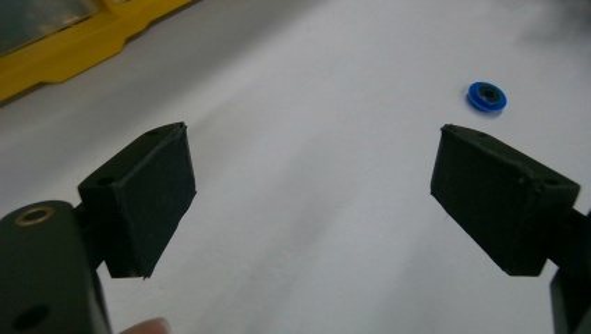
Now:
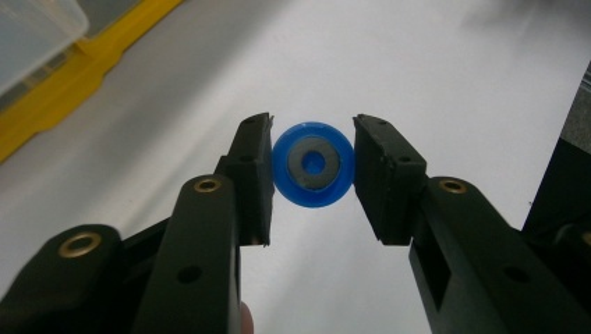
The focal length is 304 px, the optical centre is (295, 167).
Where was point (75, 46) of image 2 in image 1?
[102, 1]
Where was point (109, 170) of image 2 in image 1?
[105, 130]
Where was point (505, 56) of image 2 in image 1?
[569, 72]
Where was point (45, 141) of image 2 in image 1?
[49, 93]
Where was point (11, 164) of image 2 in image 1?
[7, 111]
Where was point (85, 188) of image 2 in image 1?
[74, 144]
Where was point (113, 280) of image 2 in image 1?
on the gripper
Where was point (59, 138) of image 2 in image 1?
[64, 93]
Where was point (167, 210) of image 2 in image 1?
hidden
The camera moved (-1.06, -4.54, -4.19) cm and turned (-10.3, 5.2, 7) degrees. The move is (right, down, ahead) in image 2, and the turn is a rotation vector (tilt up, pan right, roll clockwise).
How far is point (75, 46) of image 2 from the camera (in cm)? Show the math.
In image 1: (102, 1)
Lens distortion: small
Without the rotation = (102, 1) rotated by (10.3, -5.2, -7) degrees = (5, -62)
Shift in y = -62 - 46 = -108 px
Pixels from centre = -62 - 167 = -229 px
Depth = (focal length * move down - pixels from centre * move ahead) / shift = (304 * (-4.54) - (-229) * (-4.19)) / (-108) = (-1380.16 - 959.51) / (-108) = -2339.67 / (-108) = 21.7 cm
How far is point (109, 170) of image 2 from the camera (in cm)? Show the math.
In image 1: (105, 130)
Lens distortion: small
Without the rotation = (105, 130) rotated by (10.3, -5.2, -7) degrees = (50, 96)
Shift in y = 96 - 170 = -74 px
Pixels from centre = 96 - 167 = -71 px
Depth = (focal length * move down - pixels from centre * move ahead) / shift = (304 * (-4.54) - (-71) * (-4.19)) / (-74) = (-1380.16 - 297.49) / (-74) = -1677.65 / (-74) = 22.7 cm
